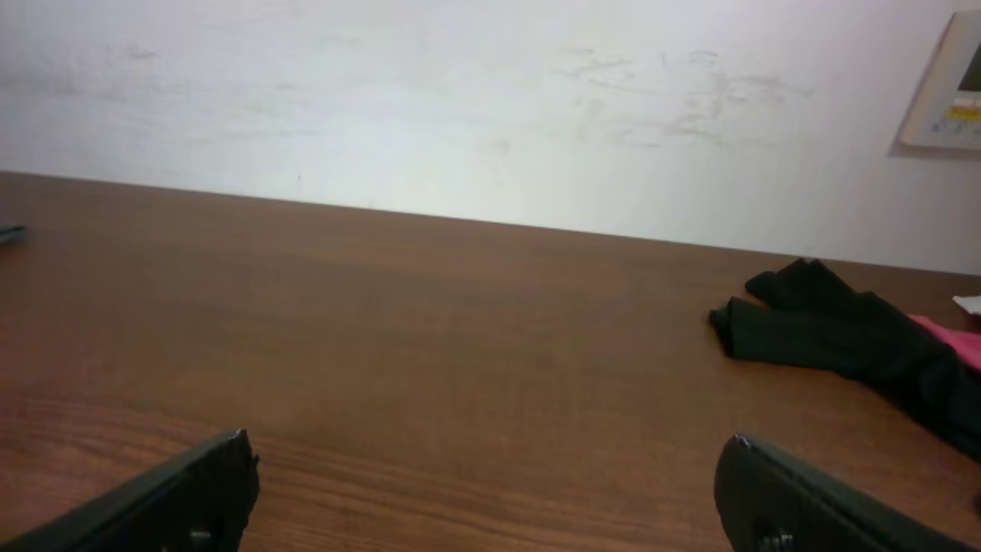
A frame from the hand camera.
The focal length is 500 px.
the black garment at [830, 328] distance along gripper axis (cm): 29.9
lateral move to align with the black garment (cm; positive means right): 29.5
